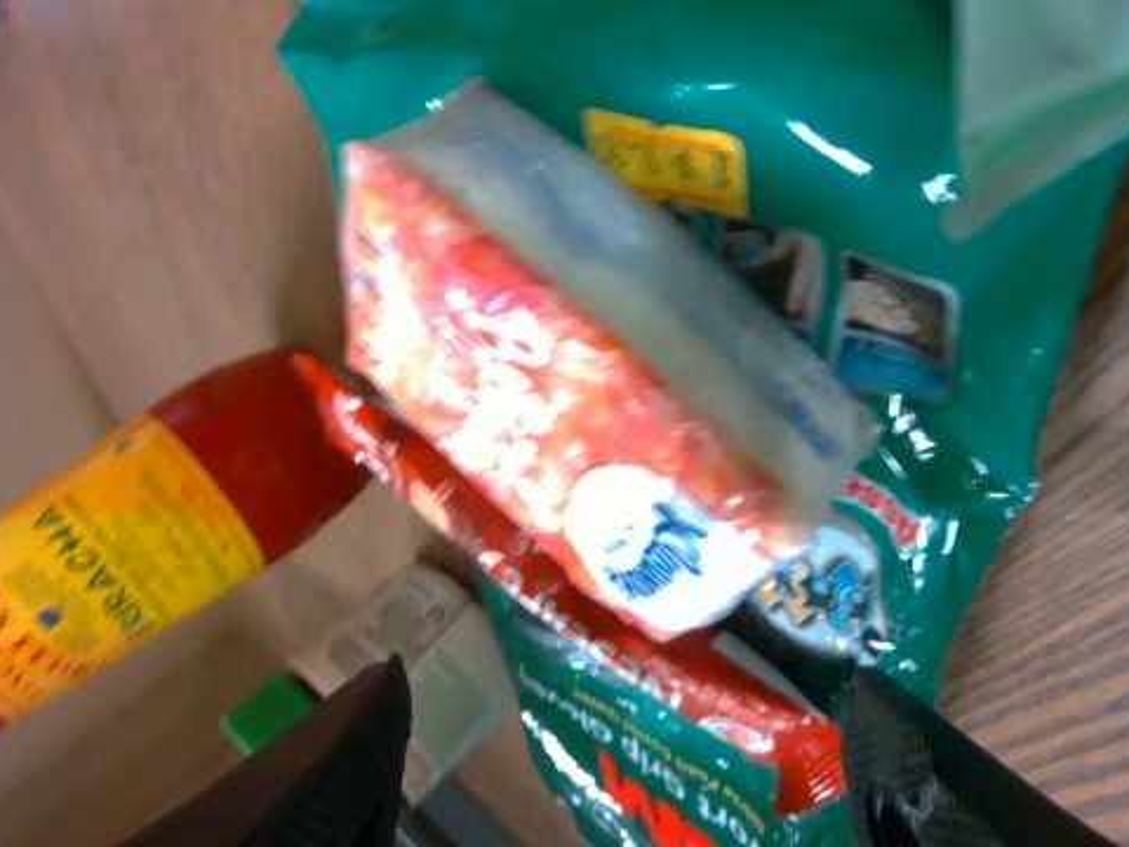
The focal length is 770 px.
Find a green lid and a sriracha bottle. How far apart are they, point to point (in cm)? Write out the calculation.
Green lid: at (252, 718), depth ≈ 23.4 cm
Sriracha bottle: at (217, 481), depth ≈ 21.3 cm
Gap across the image ≈ 7.5 cm
Depth gap = 23.4 - 21.3 = 2.1 cm
Distance = √(gap across the image² + depth gap²) = √(7.5² + 2.1²) = 7.8 cm
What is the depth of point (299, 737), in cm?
7.1
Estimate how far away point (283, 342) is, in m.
0.257
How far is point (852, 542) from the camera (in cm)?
11.4
